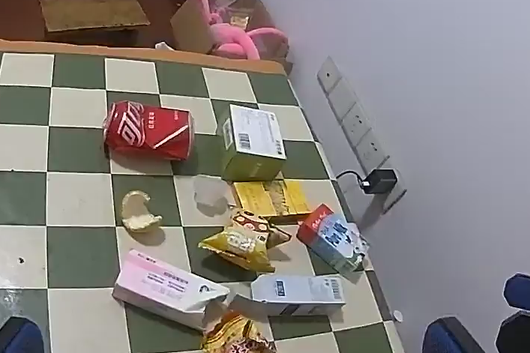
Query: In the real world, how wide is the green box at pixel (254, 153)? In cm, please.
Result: It measures about 7 centimetres.
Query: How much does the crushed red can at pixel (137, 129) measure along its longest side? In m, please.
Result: Approximately 0.11 metres.
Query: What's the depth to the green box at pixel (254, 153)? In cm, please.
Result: Roughly 55 centimetres from the viewpoint.
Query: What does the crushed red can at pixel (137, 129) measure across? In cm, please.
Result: Somewhere near 6 centimetres.
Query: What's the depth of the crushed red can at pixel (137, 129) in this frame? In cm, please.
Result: I'd say 53 centimetres.
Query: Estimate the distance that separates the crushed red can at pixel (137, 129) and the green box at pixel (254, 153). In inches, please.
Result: Straight line: 6 inches.
